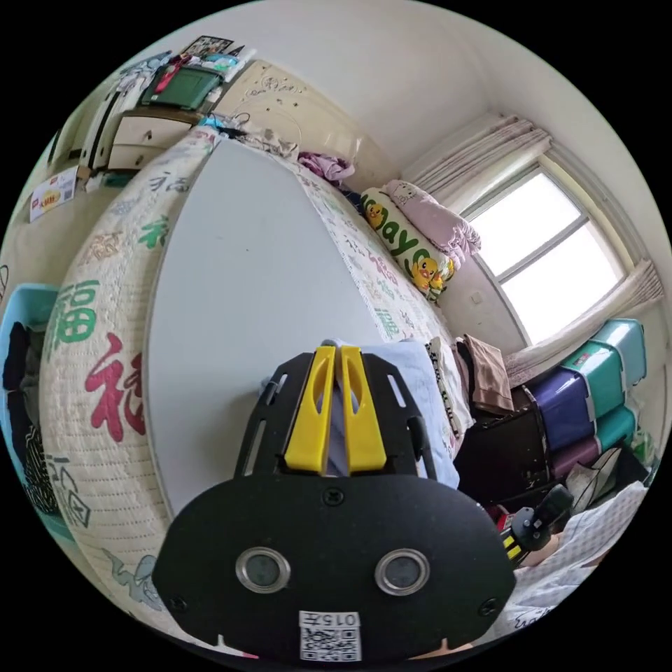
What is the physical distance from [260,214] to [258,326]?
1.227 ft

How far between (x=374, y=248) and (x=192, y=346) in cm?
118.7

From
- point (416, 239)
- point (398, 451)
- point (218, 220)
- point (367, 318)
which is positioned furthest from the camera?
point (416, 239)

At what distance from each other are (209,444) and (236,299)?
0.687ft

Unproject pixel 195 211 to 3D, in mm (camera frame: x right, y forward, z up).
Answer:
(-297, 289, 273)

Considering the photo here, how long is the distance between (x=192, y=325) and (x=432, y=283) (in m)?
1.61

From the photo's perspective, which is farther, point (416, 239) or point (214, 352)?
point (416, 239)

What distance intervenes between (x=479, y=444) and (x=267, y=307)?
1.44 metres

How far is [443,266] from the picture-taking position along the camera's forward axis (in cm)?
128.3

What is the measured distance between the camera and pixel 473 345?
99.5 centimetres

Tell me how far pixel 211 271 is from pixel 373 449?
33.3 cm

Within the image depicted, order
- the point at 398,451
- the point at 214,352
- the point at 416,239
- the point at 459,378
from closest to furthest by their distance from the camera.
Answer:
the point at 398,451
the point at 214,352
the point at 459,378
the point at 416,239

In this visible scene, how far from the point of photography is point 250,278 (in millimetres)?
318

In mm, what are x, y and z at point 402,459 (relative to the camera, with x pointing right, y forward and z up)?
(23, 60, -41)

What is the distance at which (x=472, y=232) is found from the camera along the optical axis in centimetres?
115.2

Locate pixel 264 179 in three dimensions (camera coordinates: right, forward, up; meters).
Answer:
(-0.299, 0.606, 0.668)

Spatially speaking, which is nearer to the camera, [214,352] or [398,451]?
[398,451]

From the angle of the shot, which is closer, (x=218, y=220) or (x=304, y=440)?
(x=304, y=440)

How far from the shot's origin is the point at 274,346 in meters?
0.28

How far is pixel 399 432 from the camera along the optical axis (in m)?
0.07

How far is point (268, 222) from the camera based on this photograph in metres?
0.45

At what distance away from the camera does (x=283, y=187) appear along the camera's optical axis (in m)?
0.68

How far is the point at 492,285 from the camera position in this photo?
1.51m
